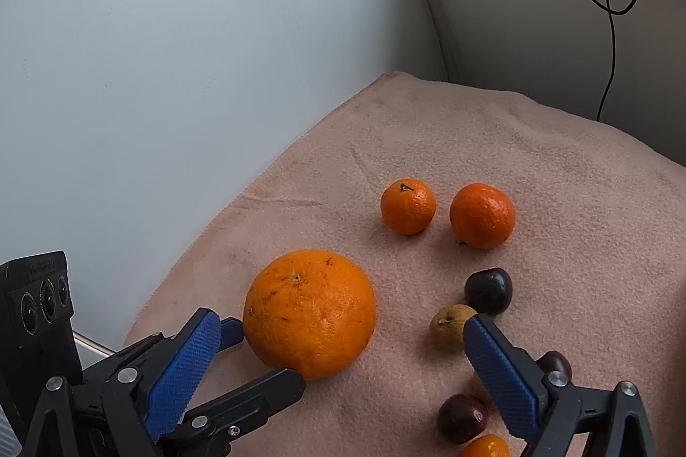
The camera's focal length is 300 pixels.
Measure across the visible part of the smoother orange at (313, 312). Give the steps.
Actual span ≈ 6.6 cm
Edges: (249, 289), (371, 334)
Span in the image = sqrt((371 - 249)^2 + (334 - 289)^2) = 130 px
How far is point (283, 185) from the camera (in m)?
0.277
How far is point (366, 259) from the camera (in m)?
0.196
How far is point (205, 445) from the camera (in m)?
0.077
